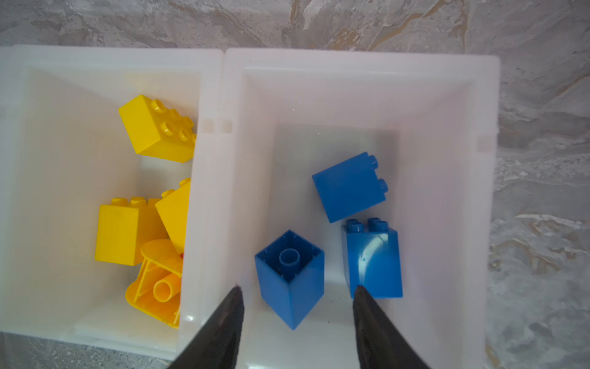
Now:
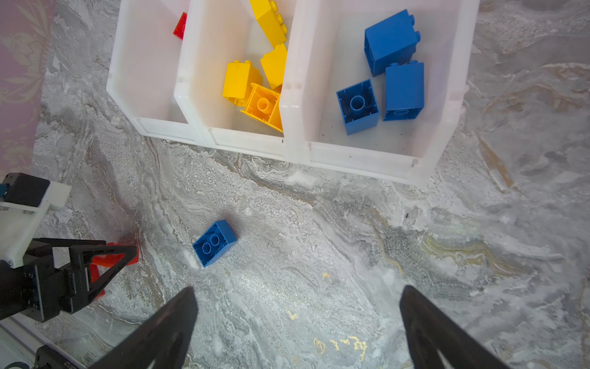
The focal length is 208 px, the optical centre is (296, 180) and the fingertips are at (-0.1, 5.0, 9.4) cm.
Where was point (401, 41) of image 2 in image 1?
[361, 197]
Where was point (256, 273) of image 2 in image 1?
out of view
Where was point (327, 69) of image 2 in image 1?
[262, 209]
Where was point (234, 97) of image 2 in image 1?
[118, 262]
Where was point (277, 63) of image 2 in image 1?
[180, 218]
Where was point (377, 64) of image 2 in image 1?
[333, 220]
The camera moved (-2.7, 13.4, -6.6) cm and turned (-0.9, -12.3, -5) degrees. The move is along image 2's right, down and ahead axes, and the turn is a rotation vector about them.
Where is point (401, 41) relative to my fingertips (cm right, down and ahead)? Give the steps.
Same point in image 1: (361, 197)
Lens distortion: small
Corrected for the turn = (361, 197) rotated by (0.9, 12.3, 5) degrees = (412, 203)
Shift in y = 203 - 41 = 162 px
Pixels from centre = 203 - 180 = 23 px
Depth = (focal length * move down - pixels from centre * move ahead) / shift = (208 * 13.4 - 23 * (-6.6)) / 162 = (2787.2 - (-151.8)) / 162 = 2939 / 162 = 18.1 cm
Right of the camera ≈ 9.1 cm
Down from the camera ≈ -11.4 cm
From the fingertips = (right, down, depth) - fingertips = (9.1, -11.4, 18.1) - (-0.1, 5.0, 9.4) = (9.2, -16.4, 8.7) cm
Between the fingers? no
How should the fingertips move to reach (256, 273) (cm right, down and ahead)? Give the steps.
Same point in image 1: out of view, so can't triangulate
Depth ≈ 26.2 cm
Right of the camera ≈ -5.2 cm
Down from the camera ≈ 11.1 cm
From the fingertips = (right, down, depth) - fingertips = (-5.2, 11.1, 26.2) - (-0.1, 5.0, 9.4) = (-5.1, 6.1, 16.8) cm
Between the fingers? no
